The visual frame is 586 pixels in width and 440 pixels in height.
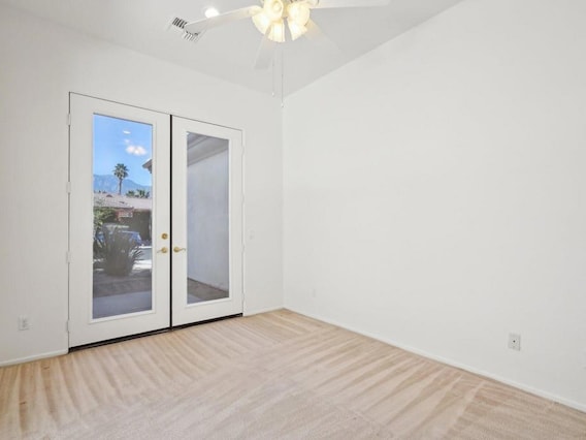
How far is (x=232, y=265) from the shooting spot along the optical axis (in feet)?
14.0

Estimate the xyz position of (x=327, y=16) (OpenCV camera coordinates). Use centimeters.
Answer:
(31, -184, 288)

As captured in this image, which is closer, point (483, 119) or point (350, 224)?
point (483, 119)

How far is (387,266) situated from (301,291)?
4.86ft

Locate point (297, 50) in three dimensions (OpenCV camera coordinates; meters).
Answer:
(0.05, -1.86, 3.50)

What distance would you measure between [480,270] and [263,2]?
8.56 ft

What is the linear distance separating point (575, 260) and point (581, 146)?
77 centimetres

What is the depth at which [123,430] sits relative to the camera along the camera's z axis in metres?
1.94

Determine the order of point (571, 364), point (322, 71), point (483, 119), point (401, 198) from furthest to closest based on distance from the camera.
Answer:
1. point (322, 71)
2. point (401, 198)
3. point (483, 119)
4. point (571, 364)

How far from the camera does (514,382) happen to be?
2.40 metres

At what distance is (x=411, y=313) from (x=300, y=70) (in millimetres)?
3074

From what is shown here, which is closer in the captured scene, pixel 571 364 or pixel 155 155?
pixel 571 364

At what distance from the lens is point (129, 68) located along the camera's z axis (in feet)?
11.4

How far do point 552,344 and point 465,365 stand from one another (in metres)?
0.68

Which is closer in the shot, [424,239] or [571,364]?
[571,364]

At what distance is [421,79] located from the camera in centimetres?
303

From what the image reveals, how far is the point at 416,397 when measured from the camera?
228 cm

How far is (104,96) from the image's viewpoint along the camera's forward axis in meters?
3.33

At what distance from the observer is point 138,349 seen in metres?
3.17

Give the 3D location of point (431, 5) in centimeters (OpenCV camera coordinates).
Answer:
(121, -187, 278)

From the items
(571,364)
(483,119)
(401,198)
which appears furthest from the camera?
(401,198)

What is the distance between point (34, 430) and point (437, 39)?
420cm

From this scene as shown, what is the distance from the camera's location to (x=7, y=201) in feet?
9.25
